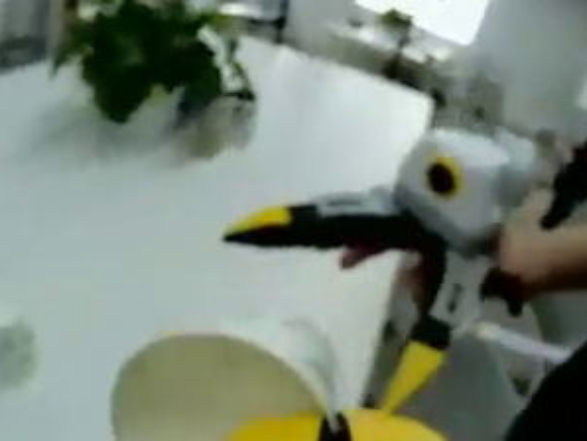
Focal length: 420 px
1. Tell me how far into the scene the smaller white cup @ column 6, row 339 sits, measured from the camera.
Options: 322mm | 137mm | 210mm
322mm
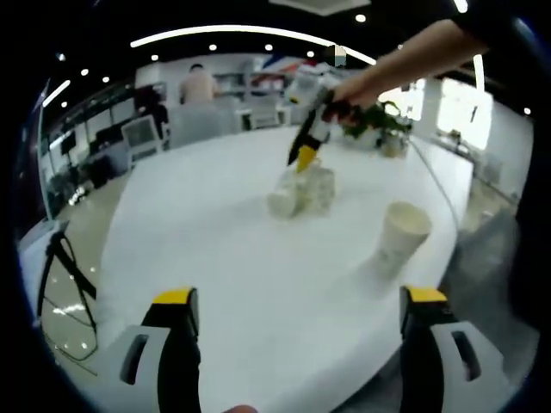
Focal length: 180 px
2. Tell me how far into the scene the potted plant @ column 378, row 130 sits, measured from the camera.
Options: 1377mm | 762mm
762mm
